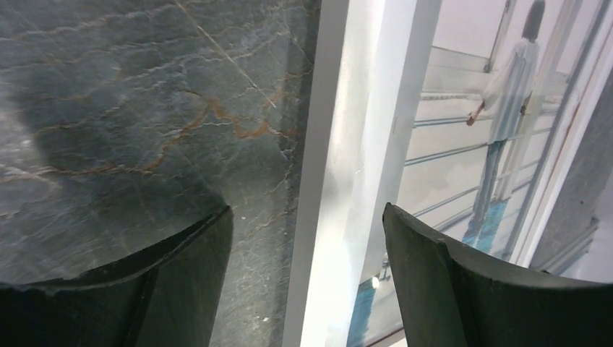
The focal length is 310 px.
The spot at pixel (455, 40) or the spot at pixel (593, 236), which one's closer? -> the spot at pixel (455, 40)
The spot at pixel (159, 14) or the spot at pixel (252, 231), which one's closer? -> the spot at pixel (159, 14)
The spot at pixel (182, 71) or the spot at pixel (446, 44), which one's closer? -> the spot at pixel (182, 71)
